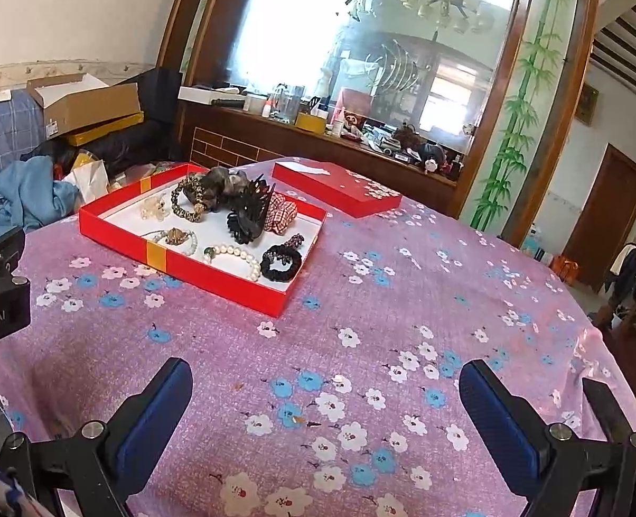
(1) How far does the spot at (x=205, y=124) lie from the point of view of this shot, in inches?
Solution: Approximately 49.3 inches.
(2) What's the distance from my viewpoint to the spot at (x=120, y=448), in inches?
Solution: Approximately 2.2 inches.
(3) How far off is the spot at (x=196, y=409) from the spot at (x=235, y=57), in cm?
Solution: Approximately 159.3 centimeters.
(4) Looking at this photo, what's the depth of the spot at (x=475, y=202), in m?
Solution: Approximately 1.115 meters.
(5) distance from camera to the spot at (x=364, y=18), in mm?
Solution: Approximately 1025 millimeters.
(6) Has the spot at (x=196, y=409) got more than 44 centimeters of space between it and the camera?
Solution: No.
